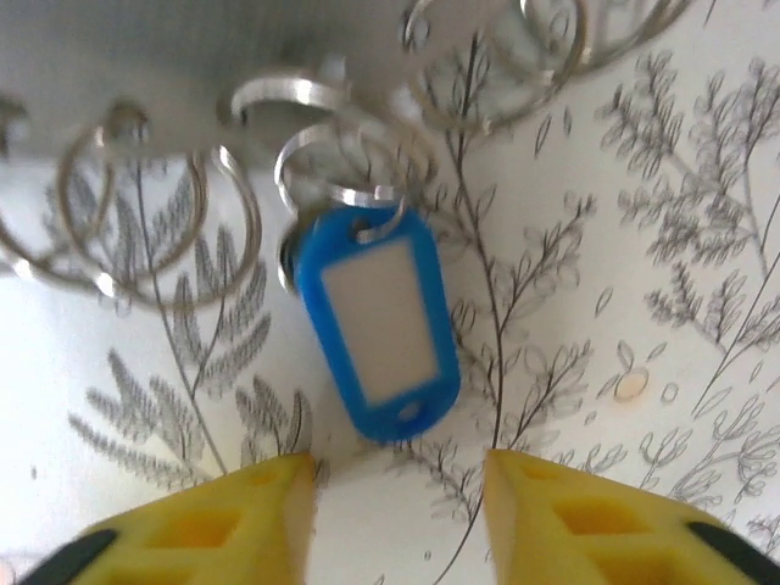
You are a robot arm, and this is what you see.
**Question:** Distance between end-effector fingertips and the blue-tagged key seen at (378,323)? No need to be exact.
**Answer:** I'd put it at 3 centimetres.

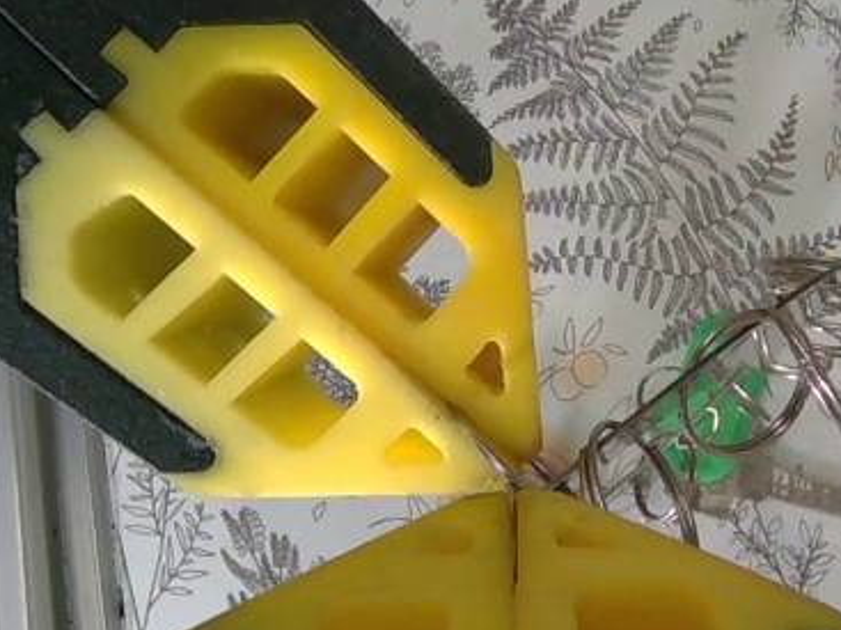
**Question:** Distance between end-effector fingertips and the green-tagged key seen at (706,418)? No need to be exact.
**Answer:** I'd put it at 16 centimetres.

